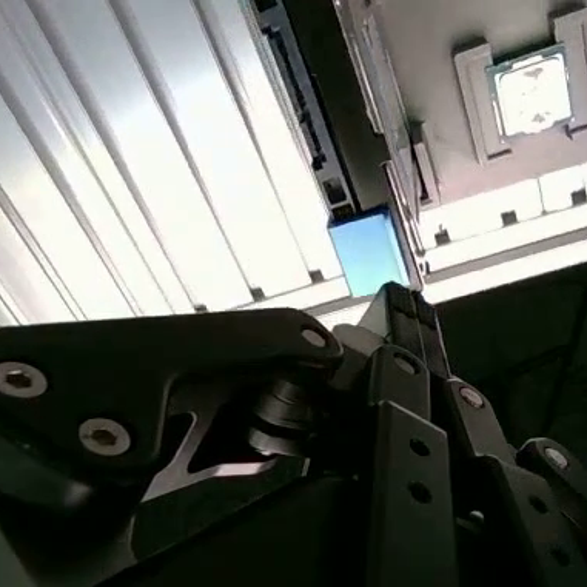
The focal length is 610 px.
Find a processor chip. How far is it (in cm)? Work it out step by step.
Location: (530, 85)
Edge pixels: (524, 55), (540, 130)
Span in pixels = sqrt((540 - 524)**2 + (130 - 55)**2) = 77 px
Actual span ~ 3.6 cm
Distance = focal length * actual span / span in pixels = 610 * 3.6 / 77 = 28.5 cm
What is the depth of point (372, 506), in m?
0.08
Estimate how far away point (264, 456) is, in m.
0.11
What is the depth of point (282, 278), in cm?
37.5
